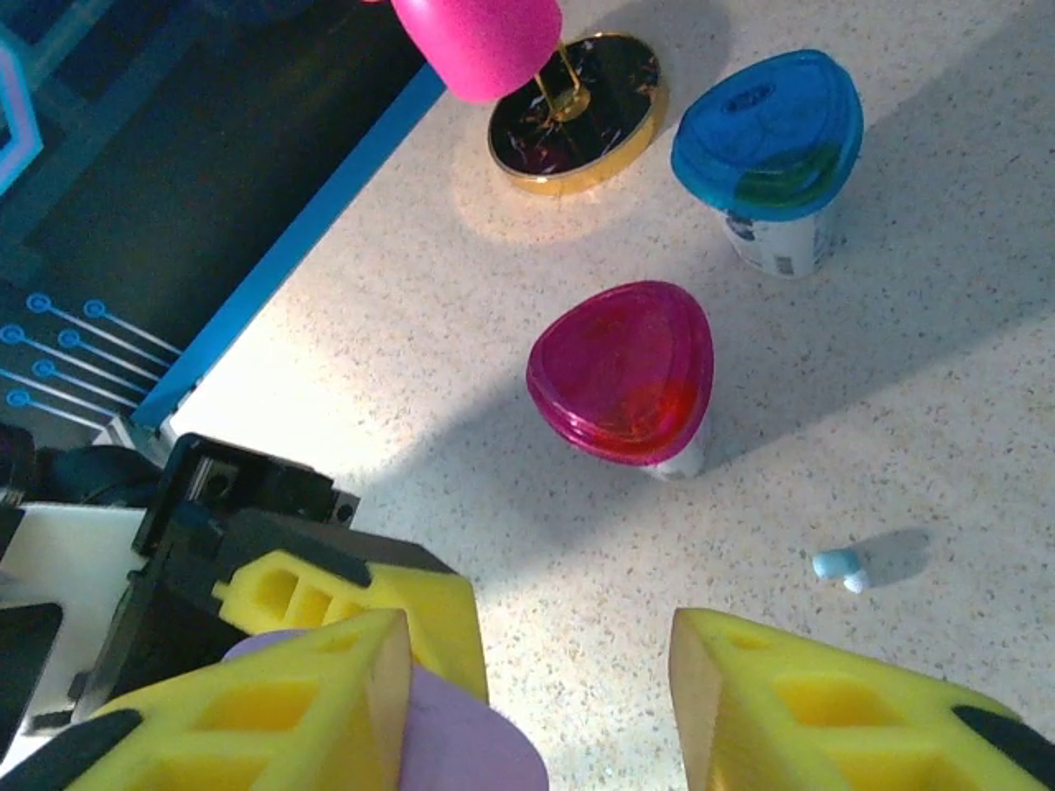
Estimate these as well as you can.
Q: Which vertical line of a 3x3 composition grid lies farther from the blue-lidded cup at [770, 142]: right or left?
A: left
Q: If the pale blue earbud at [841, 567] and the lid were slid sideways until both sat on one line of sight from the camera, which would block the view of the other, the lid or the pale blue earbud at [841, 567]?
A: the lid
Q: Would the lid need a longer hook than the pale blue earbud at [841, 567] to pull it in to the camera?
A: no
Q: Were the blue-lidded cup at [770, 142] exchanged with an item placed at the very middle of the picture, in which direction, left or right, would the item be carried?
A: right
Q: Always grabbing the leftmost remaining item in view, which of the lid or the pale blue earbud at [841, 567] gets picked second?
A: the pale blue earbud
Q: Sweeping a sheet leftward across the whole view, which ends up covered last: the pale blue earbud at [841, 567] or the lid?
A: the lid
